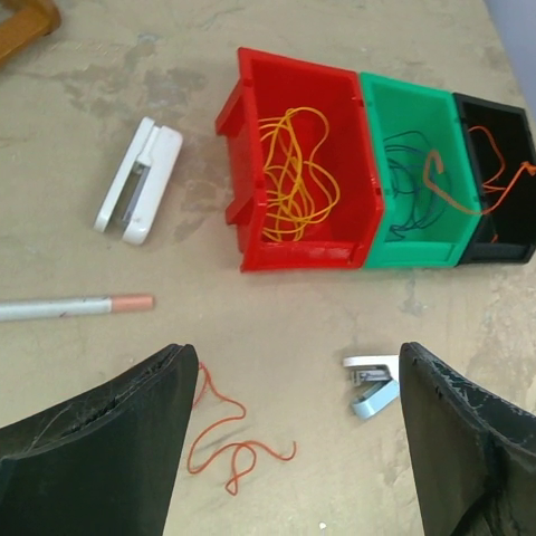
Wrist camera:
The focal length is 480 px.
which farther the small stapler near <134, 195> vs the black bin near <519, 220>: The black bin
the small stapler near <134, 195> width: 37 mm
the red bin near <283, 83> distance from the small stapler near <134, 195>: 164 mm
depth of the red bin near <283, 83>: 426 mm
